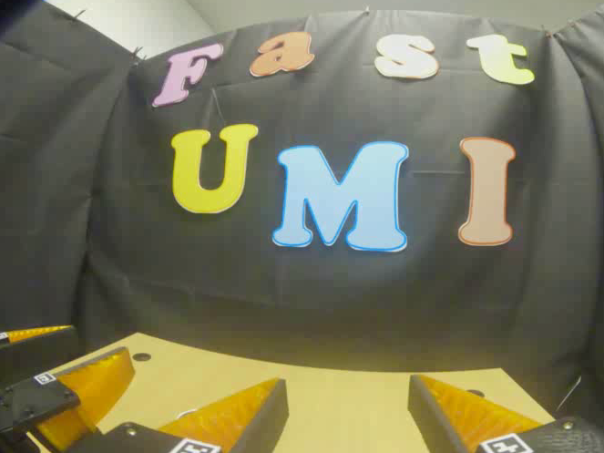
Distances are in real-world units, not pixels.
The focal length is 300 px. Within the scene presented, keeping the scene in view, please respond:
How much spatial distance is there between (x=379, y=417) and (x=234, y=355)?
0.516 m

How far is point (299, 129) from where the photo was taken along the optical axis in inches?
31.15

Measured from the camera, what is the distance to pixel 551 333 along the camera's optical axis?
0.515 metres

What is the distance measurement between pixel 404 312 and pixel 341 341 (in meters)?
0.188

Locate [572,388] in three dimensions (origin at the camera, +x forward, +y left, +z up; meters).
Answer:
(0.443, -0.783, -0.536)

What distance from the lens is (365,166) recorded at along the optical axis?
704mm

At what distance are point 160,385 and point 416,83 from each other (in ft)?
3.639

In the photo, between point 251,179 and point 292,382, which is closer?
point 292,382

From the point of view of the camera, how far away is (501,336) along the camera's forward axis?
0.577 metres

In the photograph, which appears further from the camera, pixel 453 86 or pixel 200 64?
pixel 200 64

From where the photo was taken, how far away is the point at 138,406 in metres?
0.423

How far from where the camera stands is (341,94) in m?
0.763

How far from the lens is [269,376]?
0.629 m

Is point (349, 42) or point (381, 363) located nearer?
point (381, 363)

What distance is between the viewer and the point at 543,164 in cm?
57.0

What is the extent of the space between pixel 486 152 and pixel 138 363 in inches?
43.85

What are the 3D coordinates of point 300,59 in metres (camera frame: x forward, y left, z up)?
(0.815, 0.032, 0.621)
